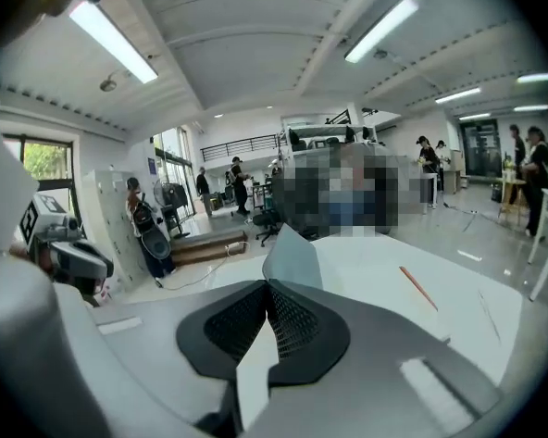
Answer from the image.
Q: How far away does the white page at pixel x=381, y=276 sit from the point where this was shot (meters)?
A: 0.325m.
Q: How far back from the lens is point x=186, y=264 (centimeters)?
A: 216.9cm or so.
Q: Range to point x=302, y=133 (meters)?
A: 2.284m.
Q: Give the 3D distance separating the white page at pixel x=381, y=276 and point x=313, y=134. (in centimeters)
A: Close to 280.9cm.
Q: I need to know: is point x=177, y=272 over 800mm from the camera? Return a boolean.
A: True
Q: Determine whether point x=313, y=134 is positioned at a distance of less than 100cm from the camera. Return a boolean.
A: False
